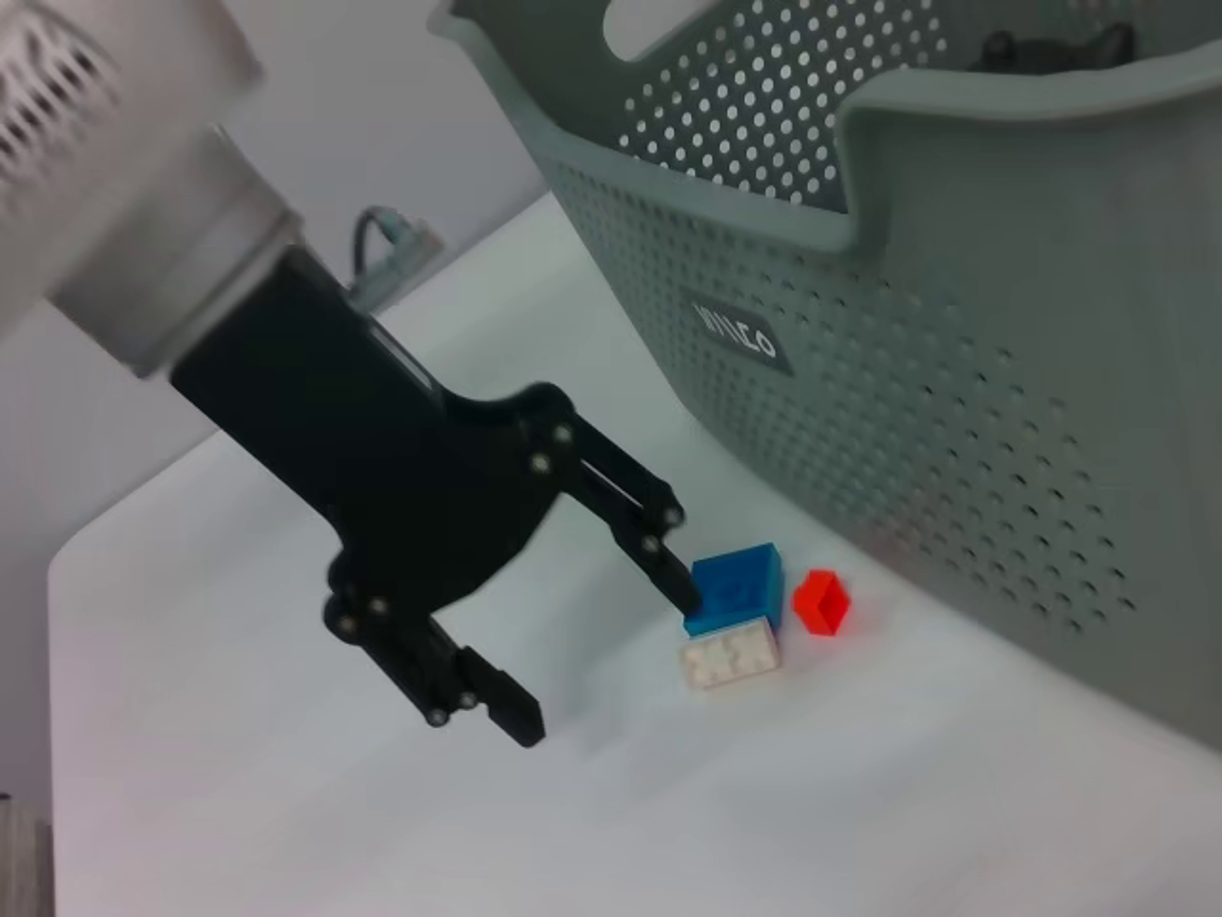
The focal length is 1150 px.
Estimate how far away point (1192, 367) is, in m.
0.19
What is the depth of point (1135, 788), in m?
0.30
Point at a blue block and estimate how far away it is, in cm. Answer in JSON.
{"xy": [739, 583], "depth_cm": 40.1}
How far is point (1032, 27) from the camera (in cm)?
50.5
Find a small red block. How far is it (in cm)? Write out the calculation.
Location: (821, 600)
Edge pixels: (802, 583), (841, 622)
Apparent span = √((841 − 802)² + (622 − 583)²) = 55 px
True span ≈ 1.8 cm
Depth = focal length × true span ÷ apparent span = 1150 × 1.8 ÷ 55 = 37.6 cm
